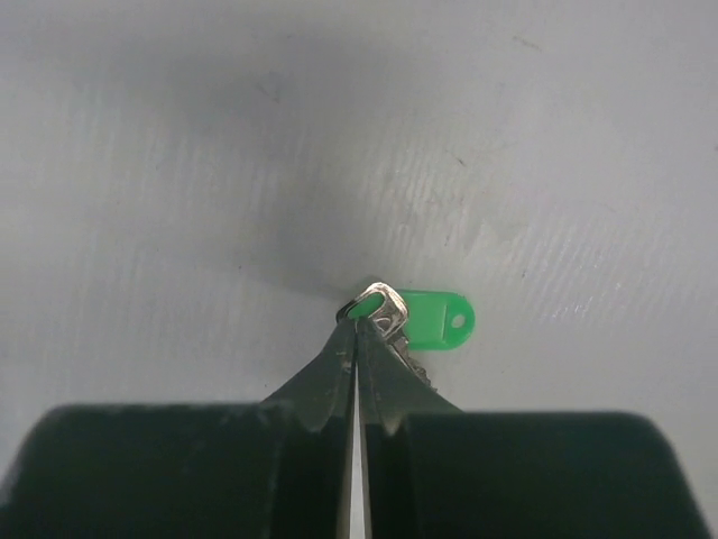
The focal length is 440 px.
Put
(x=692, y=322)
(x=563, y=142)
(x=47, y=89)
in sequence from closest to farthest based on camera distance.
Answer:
(x=47, y=89) → (x=563, y=142) → (x=692, y=322)

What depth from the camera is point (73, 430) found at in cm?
3.2

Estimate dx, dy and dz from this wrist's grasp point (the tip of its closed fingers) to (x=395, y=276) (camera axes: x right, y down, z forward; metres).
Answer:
(0.014, -0.017, 0.011)

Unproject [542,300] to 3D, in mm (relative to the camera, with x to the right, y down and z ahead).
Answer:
(71, 10, 170)

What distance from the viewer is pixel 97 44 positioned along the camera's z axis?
5.15 inches

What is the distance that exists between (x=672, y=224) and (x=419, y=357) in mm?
111

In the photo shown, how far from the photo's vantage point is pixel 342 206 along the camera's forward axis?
0.152 metres

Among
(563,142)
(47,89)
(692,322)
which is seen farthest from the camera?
(692,322)

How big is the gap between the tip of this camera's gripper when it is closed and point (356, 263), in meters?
0.023

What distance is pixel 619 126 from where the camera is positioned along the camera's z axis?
156 mm

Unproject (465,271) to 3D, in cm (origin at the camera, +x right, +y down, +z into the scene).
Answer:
(3.9, -0.2, 16.3)

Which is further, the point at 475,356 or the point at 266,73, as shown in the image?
the point at 475,356

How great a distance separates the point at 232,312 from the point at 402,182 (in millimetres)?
76

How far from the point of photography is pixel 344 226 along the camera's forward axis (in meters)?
0.153

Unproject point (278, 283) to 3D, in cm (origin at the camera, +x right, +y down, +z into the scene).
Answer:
(-2.9, 0.3, 15.6)

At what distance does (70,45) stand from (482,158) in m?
0.135

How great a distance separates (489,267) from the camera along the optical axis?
16.4cm

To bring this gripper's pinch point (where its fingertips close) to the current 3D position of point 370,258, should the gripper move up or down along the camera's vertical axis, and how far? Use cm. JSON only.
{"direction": "up", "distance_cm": 2.4}

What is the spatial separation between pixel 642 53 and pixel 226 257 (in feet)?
0.529

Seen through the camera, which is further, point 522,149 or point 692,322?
point 692,322

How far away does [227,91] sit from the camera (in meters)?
0.138

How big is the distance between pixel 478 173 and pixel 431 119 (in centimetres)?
2.5

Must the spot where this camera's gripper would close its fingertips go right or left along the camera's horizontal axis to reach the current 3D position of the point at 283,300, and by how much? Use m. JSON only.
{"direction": "left", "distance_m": 0.026}

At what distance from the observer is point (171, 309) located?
154mm

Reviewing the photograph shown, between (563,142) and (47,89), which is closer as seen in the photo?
(47,89)

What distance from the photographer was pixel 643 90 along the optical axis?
0.154 m

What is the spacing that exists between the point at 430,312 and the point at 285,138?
0.079m
